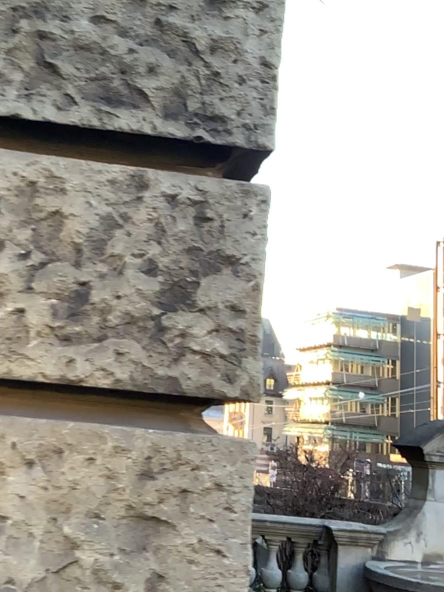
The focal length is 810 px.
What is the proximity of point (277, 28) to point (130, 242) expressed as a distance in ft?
1.85

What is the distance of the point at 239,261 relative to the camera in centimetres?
160

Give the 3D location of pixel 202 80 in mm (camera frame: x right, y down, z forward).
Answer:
(-40, -441, 1626)

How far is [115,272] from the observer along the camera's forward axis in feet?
5.04

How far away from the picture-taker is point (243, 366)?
157 cm

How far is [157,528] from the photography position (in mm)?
1482

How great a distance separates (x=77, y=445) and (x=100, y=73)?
2.39 feet

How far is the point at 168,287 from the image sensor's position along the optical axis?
1.55 meters

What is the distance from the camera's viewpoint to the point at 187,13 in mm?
1639

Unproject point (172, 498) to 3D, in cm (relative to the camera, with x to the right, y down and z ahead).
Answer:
(-9, 36, 149)

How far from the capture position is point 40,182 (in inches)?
60.1

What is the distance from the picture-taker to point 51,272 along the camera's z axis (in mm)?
1510

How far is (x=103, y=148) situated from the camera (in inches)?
64.1

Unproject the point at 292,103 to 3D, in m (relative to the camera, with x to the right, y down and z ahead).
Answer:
(0.15, -0.41, 1.70)
